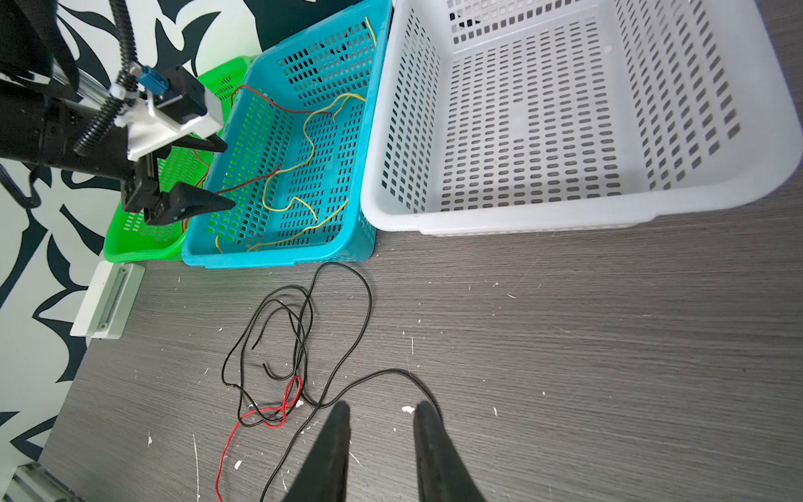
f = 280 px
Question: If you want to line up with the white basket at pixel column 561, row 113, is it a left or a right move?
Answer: right

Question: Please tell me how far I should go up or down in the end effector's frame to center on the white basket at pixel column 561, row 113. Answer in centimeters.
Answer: up: 7.8 cm

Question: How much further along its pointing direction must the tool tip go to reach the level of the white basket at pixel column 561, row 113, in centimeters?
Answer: roughly 27.7 cm

